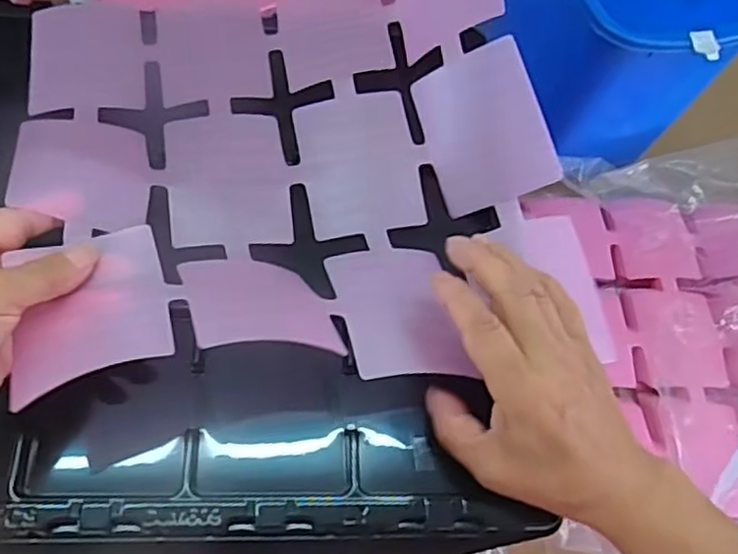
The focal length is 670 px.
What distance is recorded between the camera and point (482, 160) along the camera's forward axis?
409 millimetres

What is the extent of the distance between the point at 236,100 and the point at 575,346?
250 mm

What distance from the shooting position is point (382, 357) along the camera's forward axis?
0.337 m

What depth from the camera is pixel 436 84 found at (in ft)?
1.349

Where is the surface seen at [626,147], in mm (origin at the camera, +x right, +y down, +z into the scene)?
(261, -134, 696)

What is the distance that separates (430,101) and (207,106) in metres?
0.141

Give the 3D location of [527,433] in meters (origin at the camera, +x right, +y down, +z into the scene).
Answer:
(0.071, 0.070, 0.311)

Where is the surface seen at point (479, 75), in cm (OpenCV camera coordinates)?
(6.4, -12.0, 39.7)

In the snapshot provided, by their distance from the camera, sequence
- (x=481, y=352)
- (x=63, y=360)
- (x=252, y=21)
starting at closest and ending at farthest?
(x=63, y=360)
(x=481, y=352)
(x=252, y=21)

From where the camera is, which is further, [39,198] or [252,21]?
[252,21]

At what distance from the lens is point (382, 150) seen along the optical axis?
0.418m

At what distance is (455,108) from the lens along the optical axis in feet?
1.349

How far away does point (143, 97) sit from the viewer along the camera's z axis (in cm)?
41.7

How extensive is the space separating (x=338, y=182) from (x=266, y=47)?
11.3cm

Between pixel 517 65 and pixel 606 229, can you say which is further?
pixel 606 229

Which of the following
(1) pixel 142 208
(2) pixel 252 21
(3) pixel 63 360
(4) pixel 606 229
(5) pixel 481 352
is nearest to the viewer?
(3) pixel 63 360

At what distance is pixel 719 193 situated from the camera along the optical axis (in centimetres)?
64.8

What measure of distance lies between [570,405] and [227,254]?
19.4cm

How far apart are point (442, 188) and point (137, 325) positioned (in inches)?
8.20

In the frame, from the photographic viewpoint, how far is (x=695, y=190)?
2.116 feet

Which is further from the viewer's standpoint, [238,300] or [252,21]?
[252,21]

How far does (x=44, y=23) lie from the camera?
0.430 metres
